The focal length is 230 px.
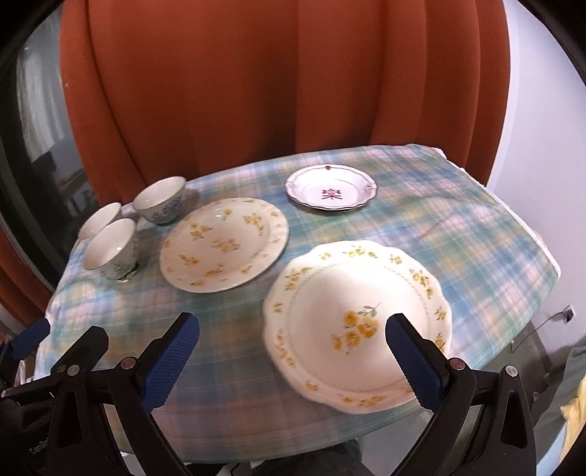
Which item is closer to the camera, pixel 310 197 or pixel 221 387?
pixel 221 387

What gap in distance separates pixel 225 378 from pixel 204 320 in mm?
82

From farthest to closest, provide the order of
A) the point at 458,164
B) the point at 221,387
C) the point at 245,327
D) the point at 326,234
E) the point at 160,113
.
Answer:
the point at 458,164 → the point at 160,113 → the point at 326,234 → the point at 245,327 → the point at 221,387

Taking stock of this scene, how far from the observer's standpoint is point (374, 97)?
489 millimetres

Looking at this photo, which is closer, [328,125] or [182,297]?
[182,297]

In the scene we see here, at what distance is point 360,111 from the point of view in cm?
52.1

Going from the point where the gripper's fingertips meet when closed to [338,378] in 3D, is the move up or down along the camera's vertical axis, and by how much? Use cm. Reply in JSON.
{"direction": "down", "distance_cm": 8.8}

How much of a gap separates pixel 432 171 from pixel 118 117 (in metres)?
0.807

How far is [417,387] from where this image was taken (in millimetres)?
67

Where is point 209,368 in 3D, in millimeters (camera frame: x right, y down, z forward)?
(-92, 131, 218)

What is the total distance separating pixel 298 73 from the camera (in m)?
0.392

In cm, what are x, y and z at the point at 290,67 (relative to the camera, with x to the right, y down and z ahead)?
(-0.1, -42.6, 39.6)

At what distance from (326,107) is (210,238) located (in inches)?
16.67

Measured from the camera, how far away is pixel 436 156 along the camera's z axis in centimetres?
55.0

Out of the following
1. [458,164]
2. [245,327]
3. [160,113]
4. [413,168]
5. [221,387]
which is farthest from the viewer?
[458,164]

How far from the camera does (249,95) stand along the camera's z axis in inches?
16.85

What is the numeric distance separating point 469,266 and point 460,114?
1.738ft

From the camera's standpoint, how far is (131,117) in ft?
1.161

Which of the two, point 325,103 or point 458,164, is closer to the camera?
point 325,103

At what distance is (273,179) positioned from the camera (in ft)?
1.641

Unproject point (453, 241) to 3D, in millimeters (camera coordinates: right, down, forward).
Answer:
(282, -17, 319)

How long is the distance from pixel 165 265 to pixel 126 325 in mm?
114

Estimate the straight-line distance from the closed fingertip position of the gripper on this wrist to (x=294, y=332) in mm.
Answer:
112

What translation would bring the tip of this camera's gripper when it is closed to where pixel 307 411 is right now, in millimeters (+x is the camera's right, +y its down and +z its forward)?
(14, 119, 50)

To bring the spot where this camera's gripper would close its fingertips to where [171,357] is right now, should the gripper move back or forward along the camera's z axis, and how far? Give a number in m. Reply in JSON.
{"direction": "back", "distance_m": 0.054}

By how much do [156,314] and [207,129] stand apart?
1.406ft

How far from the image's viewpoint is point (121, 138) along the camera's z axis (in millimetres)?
377
